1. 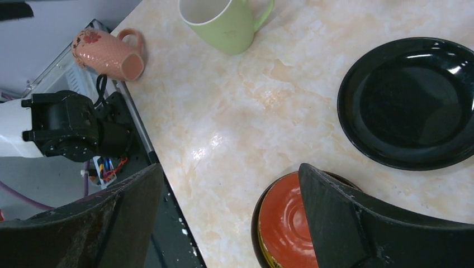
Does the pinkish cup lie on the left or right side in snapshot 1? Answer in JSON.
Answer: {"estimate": "left"}
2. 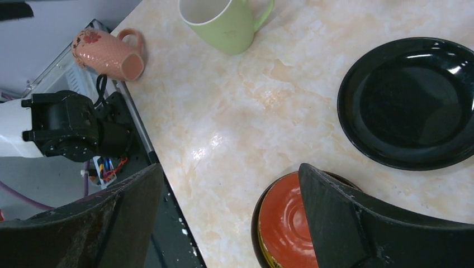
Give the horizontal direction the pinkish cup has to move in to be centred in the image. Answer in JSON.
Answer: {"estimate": "right"}
